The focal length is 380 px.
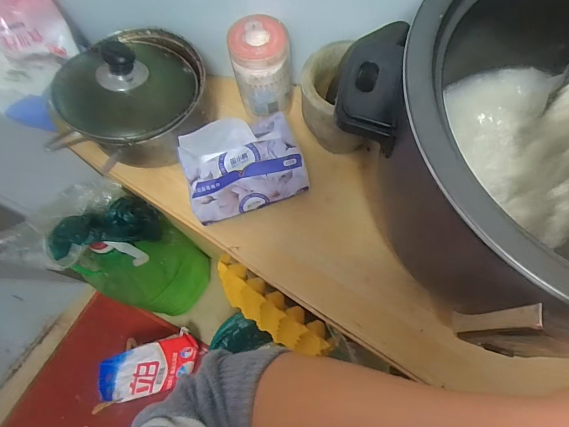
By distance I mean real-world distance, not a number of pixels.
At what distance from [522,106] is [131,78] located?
0.440 m

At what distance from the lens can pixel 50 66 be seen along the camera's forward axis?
566 mm

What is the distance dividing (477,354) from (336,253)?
7.45 inches

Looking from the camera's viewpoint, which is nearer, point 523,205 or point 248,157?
point 523,205

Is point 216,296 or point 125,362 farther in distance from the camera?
point 216,296

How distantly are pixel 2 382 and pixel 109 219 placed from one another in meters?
0.708

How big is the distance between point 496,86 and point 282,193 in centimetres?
26.7

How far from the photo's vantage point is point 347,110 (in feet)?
1.037

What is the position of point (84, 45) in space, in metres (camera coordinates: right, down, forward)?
(-0.283, -0.238, 0.545)

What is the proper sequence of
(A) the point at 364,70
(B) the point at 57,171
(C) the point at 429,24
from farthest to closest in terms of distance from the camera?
(B) the point at 57,171, (A) the point at 364,70, (C) the point at 429,24

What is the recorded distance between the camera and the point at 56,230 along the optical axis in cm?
72.0

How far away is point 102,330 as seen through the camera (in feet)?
4.334

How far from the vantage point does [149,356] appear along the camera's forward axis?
1053 millimetres

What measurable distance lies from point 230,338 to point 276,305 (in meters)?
0.335

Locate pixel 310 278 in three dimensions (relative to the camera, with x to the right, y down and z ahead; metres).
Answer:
(0.031, 0.078, 0.453)

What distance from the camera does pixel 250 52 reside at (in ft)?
1.435

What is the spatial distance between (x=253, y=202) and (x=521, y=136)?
30.9 cm

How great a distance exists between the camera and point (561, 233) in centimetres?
28.7

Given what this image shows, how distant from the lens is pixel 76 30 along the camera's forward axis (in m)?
0.537

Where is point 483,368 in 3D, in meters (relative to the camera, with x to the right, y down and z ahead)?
(0.213, 0.165, 0.397)

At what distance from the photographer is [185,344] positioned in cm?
115.1

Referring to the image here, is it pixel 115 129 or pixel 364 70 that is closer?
pixel 364 70

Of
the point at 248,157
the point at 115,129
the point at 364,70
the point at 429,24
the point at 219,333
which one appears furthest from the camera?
the point at 219,333
